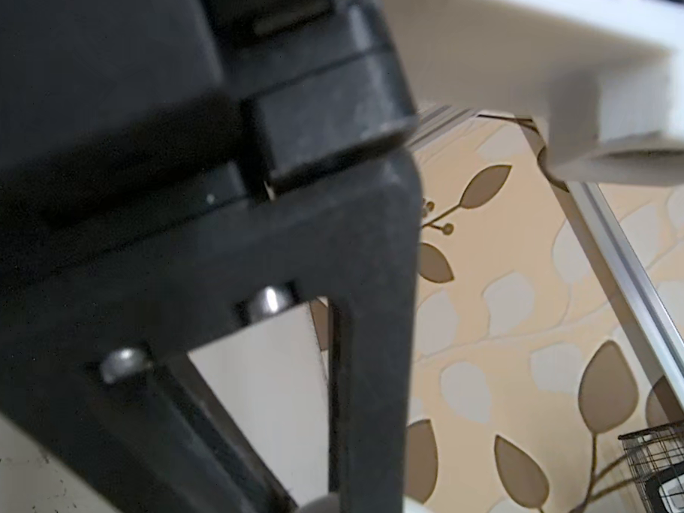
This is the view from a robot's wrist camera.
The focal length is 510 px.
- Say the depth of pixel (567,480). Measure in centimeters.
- 60.1 cm
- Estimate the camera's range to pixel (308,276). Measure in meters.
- 0.068 m
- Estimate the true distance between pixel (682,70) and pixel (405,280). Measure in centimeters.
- 5.8 cm
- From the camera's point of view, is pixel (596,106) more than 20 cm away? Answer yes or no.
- no
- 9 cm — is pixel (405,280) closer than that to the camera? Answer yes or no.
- yes
